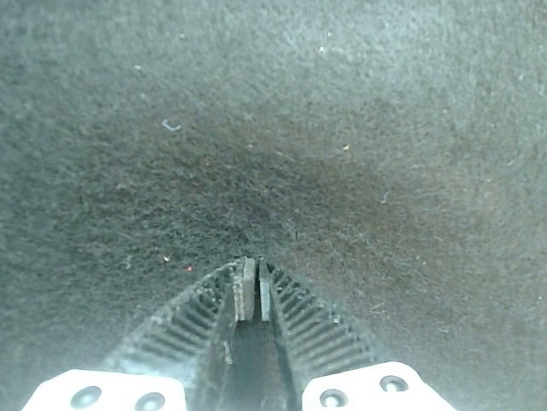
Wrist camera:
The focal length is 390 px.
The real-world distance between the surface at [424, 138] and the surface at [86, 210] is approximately 10.1 centimetres.
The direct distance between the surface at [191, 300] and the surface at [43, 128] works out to 6.9 centimetres.
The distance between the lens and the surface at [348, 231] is 10.9 centimetres.
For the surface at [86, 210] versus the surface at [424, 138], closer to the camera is the surface at [424, 138].
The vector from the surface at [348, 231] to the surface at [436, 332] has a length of 4.0 centimetres.
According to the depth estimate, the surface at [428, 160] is 10.0 centimetres from the camera.
